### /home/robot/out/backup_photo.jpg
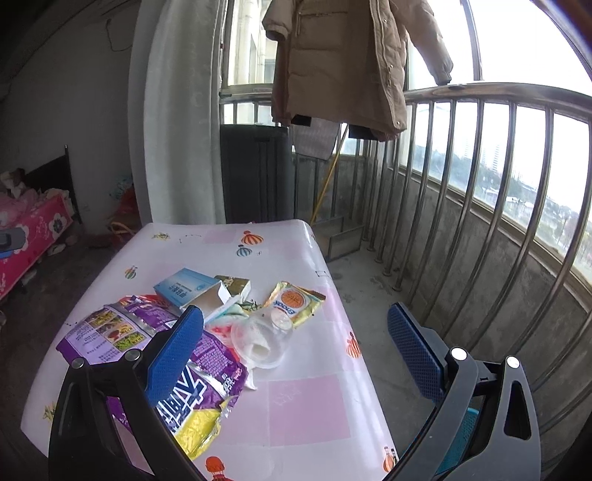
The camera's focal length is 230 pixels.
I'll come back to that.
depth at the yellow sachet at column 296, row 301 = 40.1 cm
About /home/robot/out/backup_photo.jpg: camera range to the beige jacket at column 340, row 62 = 59.4 cm
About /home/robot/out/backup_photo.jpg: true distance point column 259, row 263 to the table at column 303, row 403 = 33.8 cm
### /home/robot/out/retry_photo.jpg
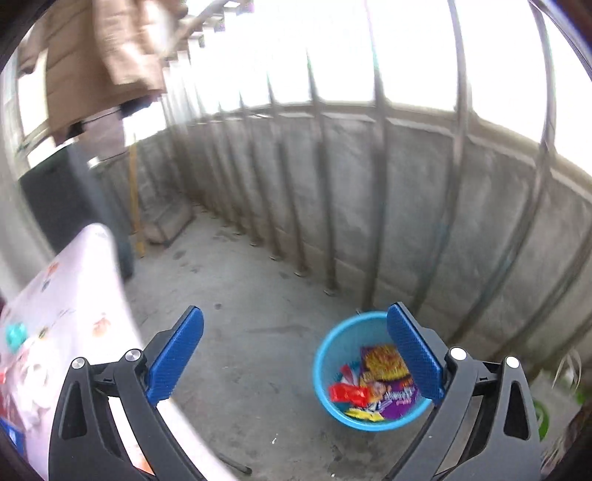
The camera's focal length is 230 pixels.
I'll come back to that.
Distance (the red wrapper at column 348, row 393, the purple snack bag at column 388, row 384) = 9.6 cm
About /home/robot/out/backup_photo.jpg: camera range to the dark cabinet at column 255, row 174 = 105.9 cm
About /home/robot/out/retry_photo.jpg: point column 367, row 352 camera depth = 50.0 cm
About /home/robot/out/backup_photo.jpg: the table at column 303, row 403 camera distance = 23.6 cm
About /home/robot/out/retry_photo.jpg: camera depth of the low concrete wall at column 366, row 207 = 51.5 cm
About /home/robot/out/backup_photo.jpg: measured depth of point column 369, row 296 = 112.2 cm
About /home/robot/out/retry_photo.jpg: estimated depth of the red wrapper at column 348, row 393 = 43.5 cm
